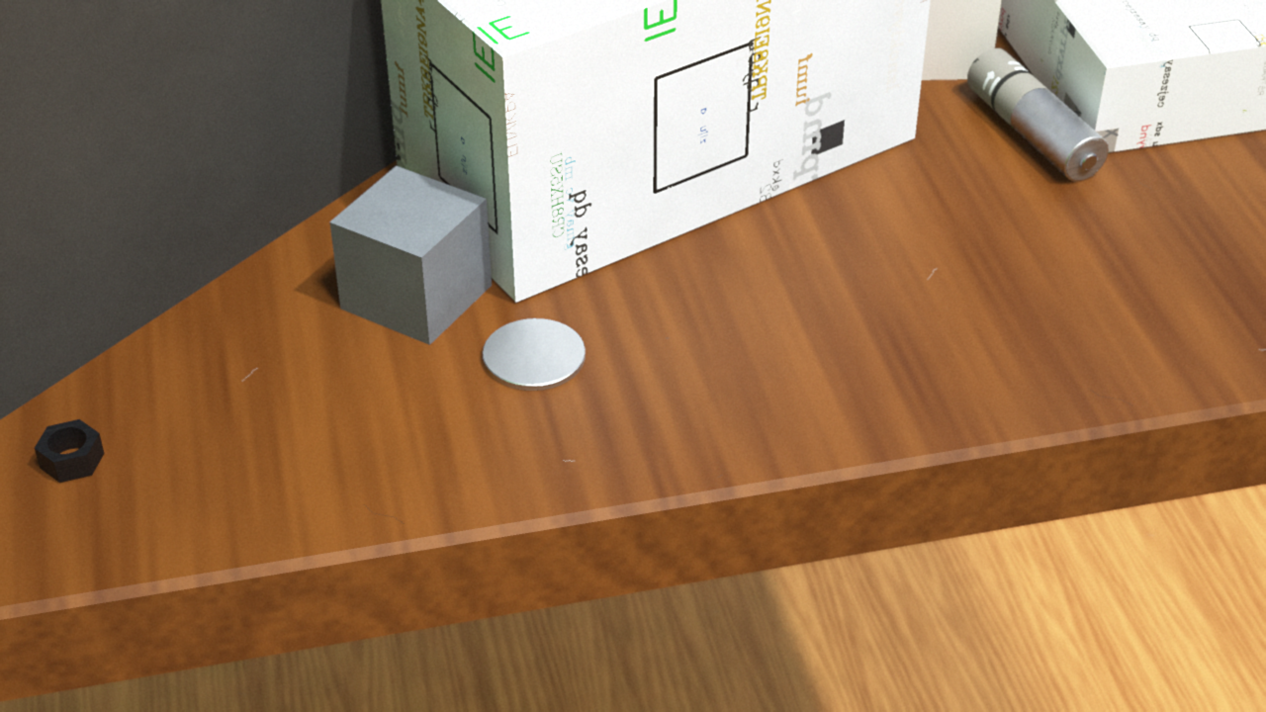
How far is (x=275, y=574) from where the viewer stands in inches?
16.96

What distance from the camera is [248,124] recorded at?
0.49 meters

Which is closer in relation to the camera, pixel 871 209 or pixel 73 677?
pixel 73 677

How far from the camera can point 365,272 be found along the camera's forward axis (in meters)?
0.48

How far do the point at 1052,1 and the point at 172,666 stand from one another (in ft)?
0.99

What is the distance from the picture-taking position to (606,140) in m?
0.48

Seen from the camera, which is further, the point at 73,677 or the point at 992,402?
the point at 992,402

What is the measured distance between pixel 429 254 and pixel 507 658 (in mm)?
789

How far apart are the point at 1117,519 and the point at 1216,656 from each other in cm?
12.6

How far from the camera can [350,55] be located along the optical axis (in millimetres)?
512

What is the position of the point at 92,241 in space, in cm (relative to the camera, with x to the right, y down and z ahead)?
(-12.8, -2.7, 46.6)

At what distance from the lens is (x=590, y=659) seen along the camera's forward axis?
1230 millimetres

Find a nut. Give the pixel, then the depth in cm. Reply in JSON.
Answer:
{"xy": [65, 441], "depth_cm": 45.6}

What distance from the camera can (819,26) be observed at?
19.87 inches

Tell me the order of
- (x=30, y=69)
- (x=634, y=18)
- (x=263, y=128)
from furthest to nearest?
(x=263, y=128)
(x=634, y=18)
(x=30, y=69)

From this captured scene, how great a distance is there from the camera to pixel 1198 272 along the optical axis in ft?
1.67

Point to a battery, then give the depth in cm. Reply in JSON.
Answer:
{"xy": [1038, 115], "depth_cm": 54.1}

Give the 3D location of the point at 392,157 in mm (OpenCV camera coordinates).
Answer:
(-67, -55, 544)

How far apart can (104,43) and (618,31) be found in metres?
0.12
